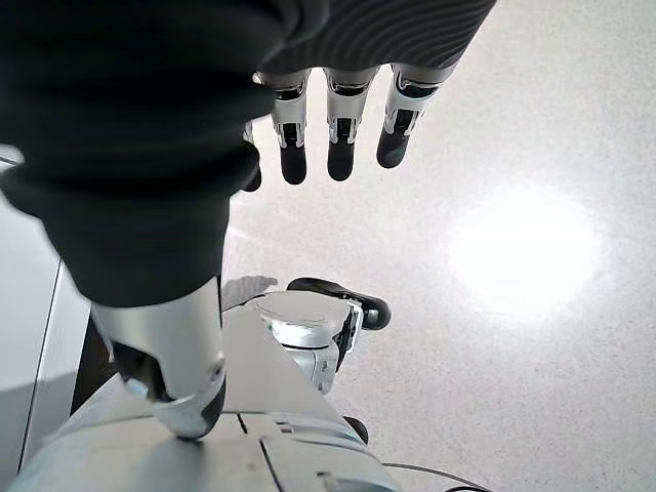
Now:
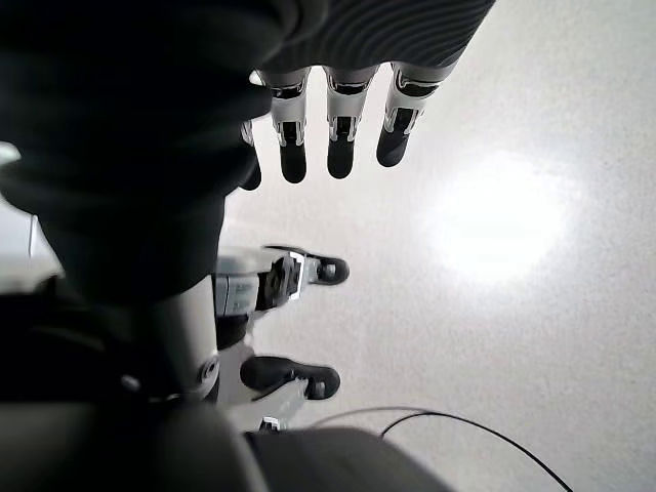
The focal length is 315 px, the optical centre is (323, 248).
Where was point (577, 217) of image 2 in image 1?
[650, 288]
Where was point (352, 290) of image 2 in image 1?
[389, 335]
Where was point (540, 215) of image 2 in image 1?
[609, 281]
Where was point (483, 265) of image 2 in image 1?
[539, 328]
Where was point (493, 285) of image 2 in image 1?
[549, 351]
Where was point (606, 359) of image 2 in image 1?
out of view
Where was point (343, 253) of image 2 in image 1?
[384, 293]
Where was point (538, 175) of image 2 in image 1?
[610, 236]
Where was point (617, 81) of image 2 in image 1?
out of view
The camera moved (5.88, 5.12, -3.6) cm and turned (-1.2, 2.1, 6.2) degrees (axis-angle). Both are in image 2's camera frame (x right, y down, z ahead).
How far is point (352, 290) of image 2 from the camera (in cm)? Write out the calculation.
Same point in image 1: (389, 335)
Lens distortion: small
Corrected for the turn = (389, 335) rotated by (1.2, -2.1, -6.2) degrees = (385, 320)
Shift in x = 385 - 352 = 33 px
Pixels from centre = 385 - 323 = 62 px
Depth = (focal length · move right - pixels from centre · move ahead) / shift = (315 · 5.88 - 62 · (-3.6)) / 33 = (1852.2 - (-223.2)) / 33 = 2075.4 / 33 = 62.9 cm
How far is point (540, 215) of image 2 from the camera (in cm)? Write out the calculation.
Same point in image 1: (609, 281)
Lens distortion: small
Corrected for the turn = (609, 281) rotated by (1.2, -2.1, -6.2) degrees = (590, 244)
Shift in x = 590 - 540 = 50 px
Pixels from centre = 590 - 323 = 267 px
Depth = (focal length · move right - pixels from centre · move ahead) / shift = (315 · 5.88 - 267 · (-3.6)) / 50 = (1852.2 - (-961.2)) / 50 = 2813.4 / 50 = 56.3 cm
